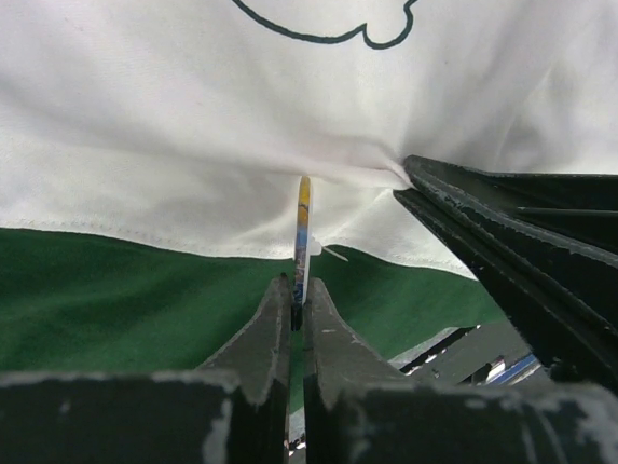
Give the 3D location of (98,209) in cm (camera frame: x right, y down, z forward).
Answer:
(-6.5, -0.7, 14.3)

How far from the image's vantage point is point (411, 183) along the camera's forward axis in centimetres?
16.4

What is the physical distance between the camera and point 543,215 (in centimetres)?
13.7

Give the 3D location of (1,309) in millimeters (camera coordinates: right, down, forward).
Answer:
(-100, 25, 149)

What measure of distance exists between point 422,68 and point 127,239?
0.111 m

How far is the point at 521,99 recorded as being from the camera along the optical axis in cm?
17.3

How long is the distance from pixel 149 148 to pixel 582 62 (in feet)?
0.524

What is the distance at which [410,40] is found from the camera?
14.7 cm

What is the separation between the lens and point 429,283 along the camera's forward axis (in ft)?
0.699

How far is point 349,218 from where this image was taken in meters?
0.180

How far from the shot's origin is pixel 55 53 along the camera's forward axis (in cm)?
11.8

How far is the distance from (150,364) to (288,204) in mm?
83

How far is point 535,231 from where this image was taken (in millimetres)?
123

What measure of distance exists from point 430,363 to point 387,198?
12.7cm

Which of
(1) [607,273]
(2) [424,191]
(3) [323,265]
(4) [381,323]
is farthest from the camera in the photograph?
(4) [381,323]

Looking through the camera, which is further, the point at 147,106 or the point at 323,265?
the point at 323,265

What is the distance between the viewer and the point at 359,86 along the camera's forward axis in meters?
0.149

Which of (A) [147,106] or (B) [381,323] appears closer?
(A) [147,106]

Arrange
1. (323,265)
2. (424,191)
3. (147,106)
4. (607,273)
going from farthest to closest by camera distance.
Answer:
(323,265) → (424,191) → (147,106) → (607,273)

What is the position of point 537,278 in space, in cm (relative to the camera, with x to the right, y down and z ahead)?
(6.0, 1.2, 12.3)

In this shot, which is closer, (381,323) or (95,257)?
(95,257)

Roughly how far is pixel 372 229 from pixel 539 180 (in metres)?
0.062

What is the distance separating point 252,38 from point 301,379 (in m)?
0.097
